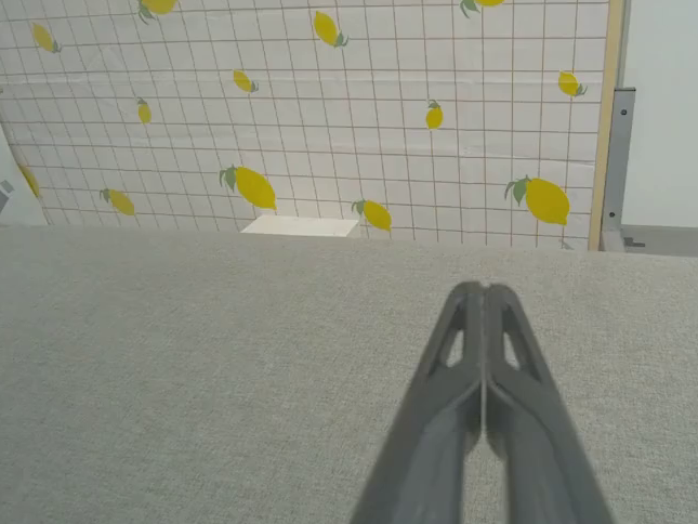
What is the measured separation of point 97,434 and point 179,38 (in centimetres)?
88.9

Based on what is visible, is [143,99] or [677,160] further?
[143,99]

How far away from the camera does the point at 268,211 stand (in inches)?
46.43

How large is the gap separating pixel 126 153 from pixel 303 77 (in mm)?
461

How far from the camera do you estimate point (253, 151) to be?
1.118m

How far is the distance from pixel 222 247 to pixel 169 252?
5.0cm

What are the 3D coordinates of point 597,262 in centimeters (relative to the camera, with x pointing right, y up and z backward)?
(21.5, -0.1, -43.5)

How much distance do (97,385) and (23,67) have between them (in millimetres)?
1086

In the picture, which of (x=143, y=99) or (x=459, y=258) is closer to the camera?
(x=459, y=258)

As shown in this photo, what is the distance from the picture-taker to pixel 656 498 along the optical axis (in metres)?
0.234

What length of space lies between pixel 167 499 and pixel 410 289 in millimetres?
215

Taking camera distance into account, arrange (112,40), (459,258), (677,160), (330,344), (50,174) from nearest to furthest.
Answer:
(330,344), (459,258), (677,160), (112,40), (50,174)

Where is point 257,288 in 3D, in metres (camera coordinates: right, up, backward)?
(-0.071, -0.022, -0.464)

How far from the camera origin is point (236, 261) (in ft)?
1.704

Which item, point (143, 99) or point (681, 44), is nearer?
point (681, 44)

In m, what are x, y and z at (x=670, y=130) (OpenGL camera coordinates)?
(0.629, 0.260, -0.950)

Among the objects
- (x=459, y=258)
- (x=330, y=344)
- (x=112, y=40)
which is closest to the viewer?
(x=330, y=344)

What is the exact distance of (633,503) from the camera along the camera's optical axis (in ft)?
0.767

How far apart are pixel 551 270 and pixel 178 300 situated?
12.02 inches

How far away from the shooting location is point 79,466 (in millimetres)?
325

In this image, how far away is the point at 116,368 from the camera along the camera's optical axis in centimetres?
39.3

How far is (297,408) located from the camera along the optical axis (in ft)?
1.080

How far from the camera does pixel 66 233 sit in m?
0.645
